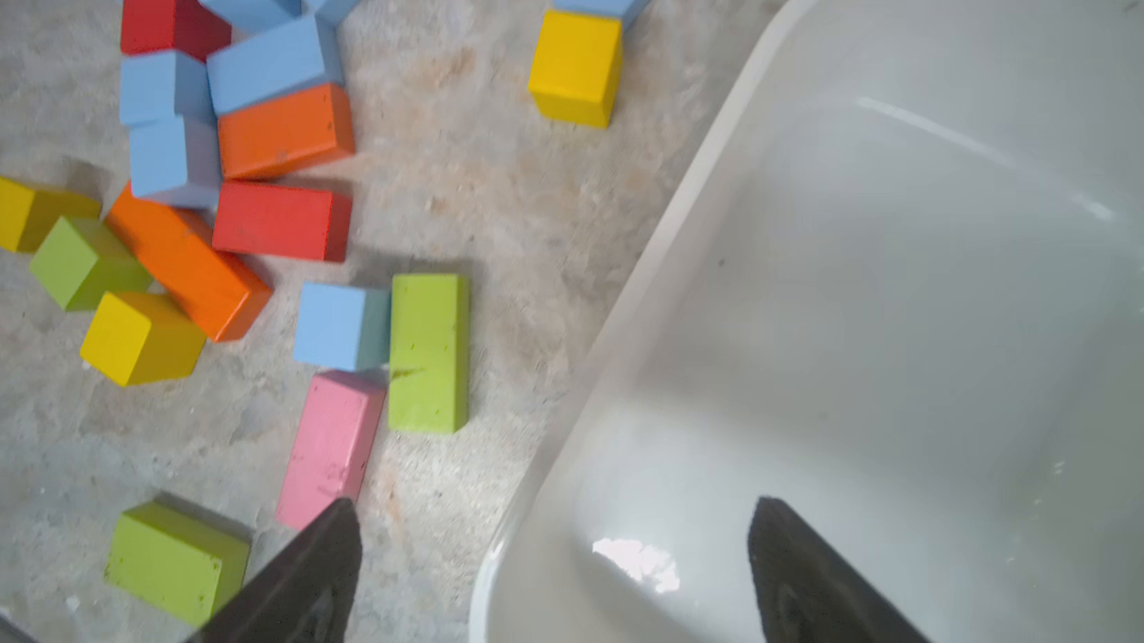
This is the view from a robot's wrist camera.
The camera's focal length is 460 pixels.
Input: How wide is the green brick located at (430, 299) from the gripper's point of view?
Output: About 33 millimeters across.
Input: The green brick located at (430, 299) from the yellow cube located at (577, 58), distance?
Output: approx 109 millimeters
